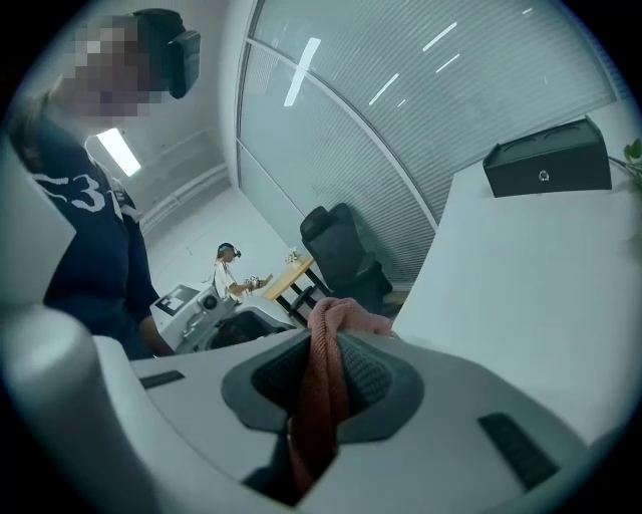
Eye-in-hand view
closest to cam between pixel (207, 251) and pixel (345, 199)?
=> pixel (345, 199)
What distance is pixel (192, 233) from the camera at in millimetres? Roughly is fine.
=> approx. 2220 mm
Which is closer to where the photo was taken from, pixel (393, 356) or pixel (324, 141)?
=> pixel (393, 356)
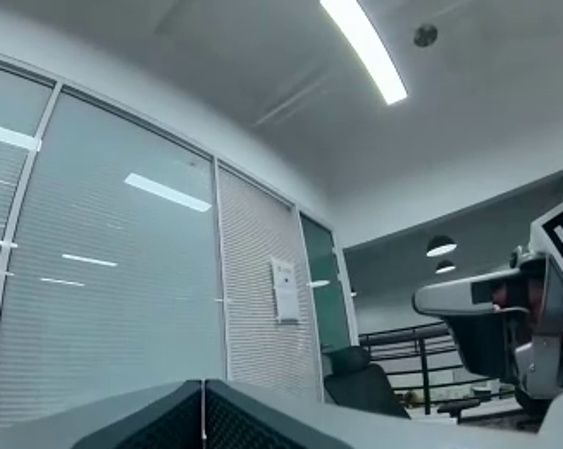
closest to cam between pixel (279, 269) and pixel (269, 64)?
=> pixel (279, 269)
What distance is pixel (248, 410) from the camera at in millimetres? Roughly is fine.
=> approx. 75 mm
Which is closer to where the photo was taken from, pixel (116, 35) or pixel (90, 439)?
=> pixel (90, 439)
